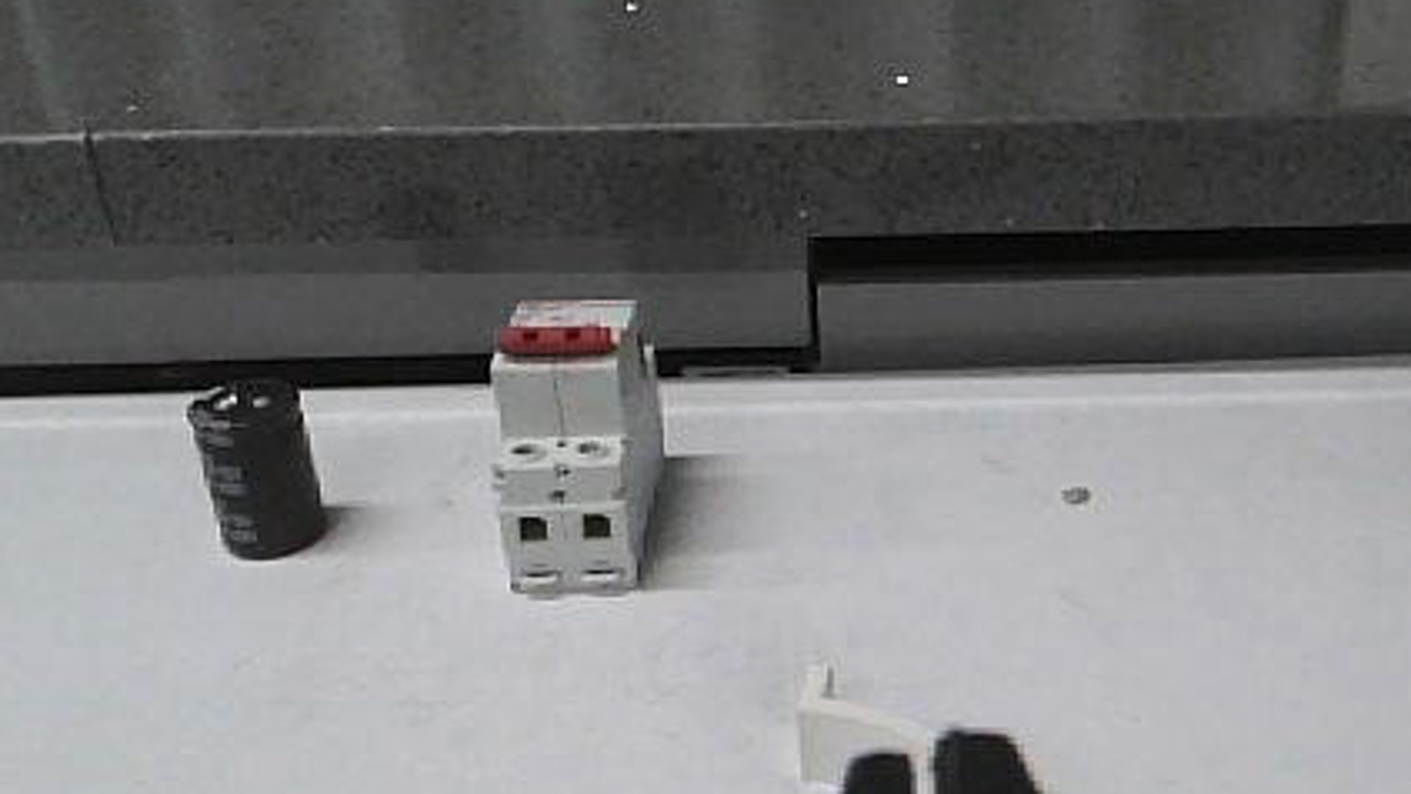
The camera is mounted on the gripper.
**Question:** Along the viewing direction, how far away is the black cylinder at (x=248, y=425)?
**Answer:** 46.9 centimeters

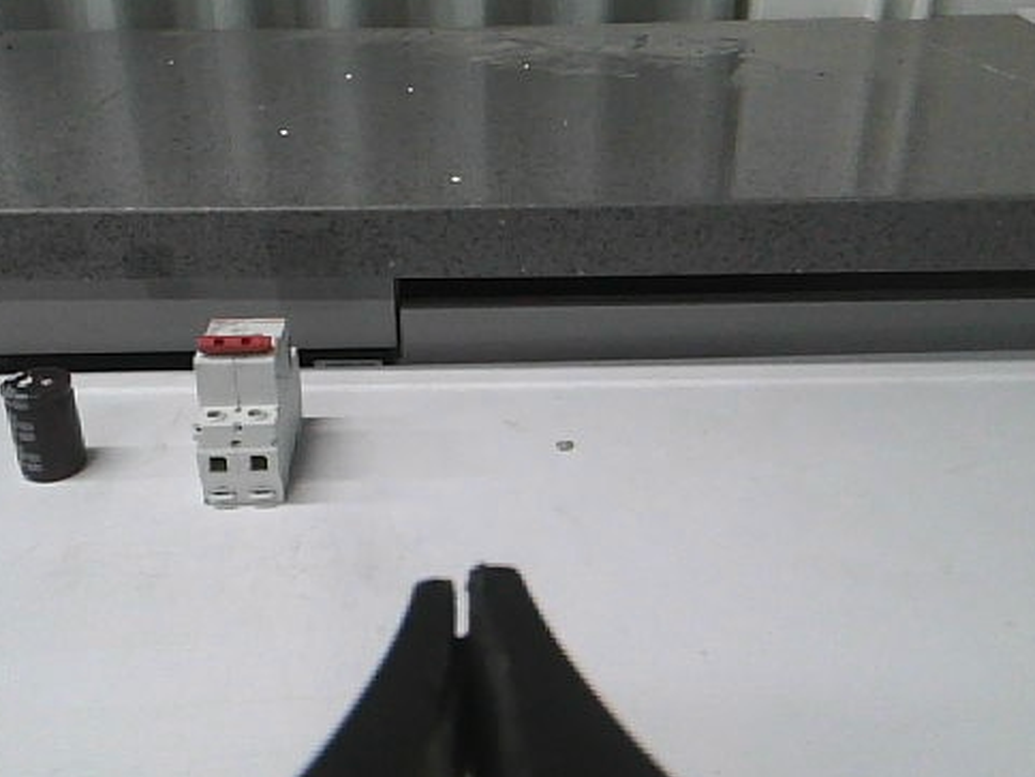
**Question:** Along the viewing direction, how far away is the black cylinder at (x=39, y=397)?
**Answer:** 47.1 centimeters

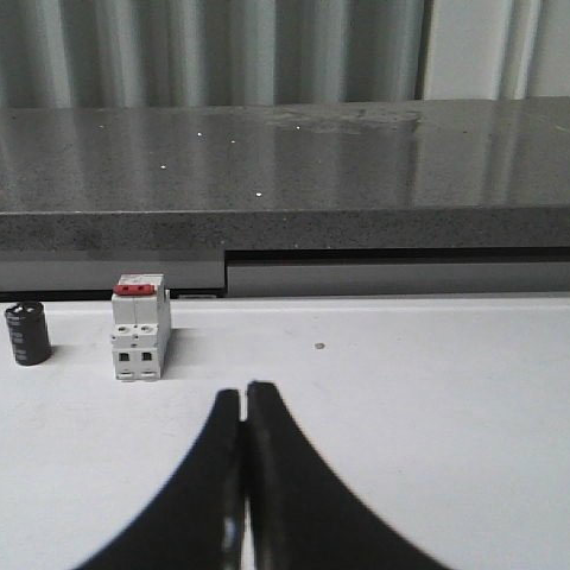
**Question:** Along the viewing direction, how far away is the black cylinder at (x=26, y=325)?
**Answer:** 47.2 centimeters

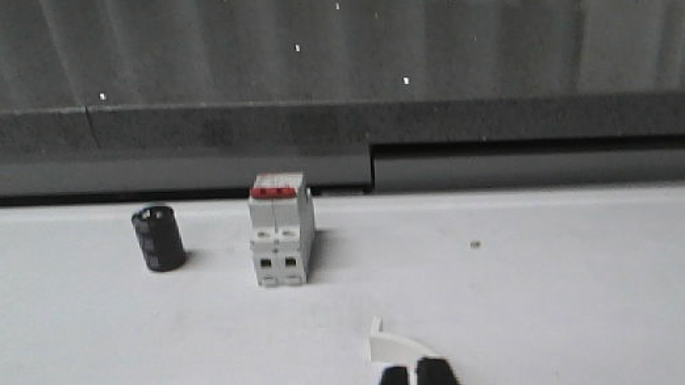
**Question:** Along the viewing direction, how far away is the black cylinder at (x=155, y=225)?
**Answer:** 47.9 centimeters

